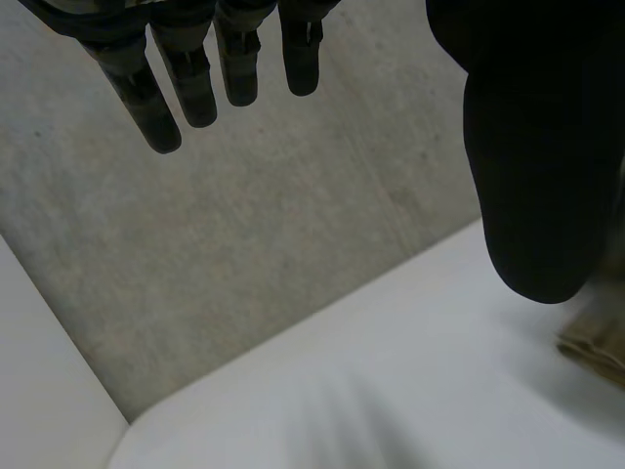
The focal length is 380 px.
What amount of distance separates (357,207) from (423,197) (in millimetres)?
122

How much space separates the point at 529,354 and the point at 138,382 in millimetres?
600

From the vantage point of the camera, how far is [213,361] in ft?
2.165

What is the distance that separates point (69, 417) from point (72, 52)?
532mm

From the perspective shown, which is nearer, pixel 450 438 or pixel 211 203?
pixel 450 438

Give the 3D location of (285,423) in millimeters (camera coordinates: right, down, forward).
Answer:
(-29, 193, 396)

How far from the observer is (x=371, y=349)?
45.3cm

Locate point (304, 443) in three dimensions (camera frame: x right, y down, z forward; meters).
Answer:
(-0.009, 0.189, 0.350)

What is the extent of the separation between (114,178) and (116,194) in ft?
0.086

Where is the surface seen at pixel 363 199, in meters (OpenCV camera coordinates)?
(0.088, -0.066, 0.670)

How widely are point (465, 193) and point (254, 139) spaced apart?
38.8 cm

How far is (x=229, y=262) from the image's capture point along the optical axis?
647mm

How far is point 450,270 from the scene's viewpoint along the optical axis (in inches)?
21.72

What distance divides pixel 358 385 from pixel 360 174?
0.379m

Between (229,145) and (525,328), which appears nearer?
(525,328)

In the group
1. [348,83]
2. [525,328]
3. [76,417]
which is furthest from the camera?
[348,83]

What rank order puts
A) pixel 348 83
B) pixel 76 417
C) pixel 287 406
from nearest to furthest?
pixel 287 406
pixel 76 417
pixel 348 83

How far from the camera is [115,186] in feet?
1.995

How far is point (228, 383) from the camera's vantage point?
58.2 centimetres

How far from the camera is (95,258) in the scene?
615 mm

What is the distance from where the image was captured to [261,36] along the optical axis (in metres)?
0.619

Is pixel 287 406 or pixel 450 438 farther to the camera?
pixel 287 406

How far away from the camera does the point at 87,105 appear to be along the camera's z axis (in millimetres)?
590
